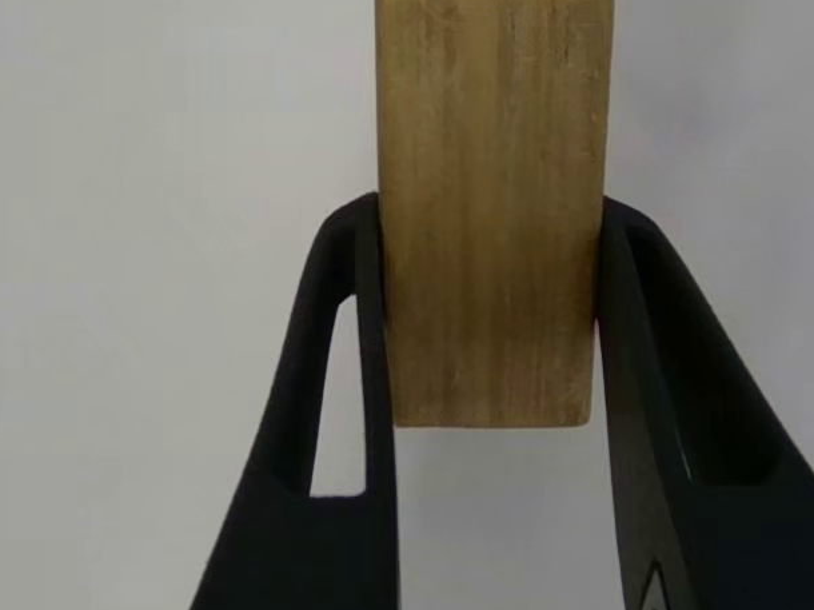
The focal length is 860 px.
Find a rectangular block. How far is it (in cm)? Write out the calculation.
Pixel: (493, 52)
Endpoints: (380, 206), (601, 206)
Size in pixels = 601 − 380 = 221 px
Actual size ≈ 2.9 cm
Depth = focal length × actual size / size in pixels = 860 × 2.9 / 221 = 11.3 cm
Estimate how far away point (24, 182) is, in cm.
25.9
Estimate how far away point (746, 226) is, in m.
0.26
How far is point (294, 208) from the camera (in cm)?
26.0
